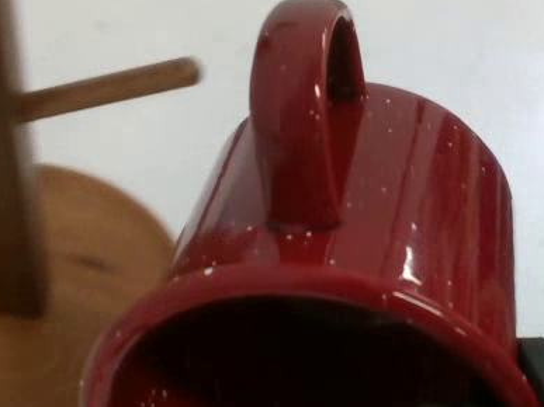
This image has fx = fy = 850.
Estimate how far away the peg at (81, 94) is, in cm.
27.9
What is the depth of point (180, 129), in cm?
48.3
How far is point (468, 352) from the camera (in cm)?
14.9
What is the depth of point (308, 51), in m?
0.14
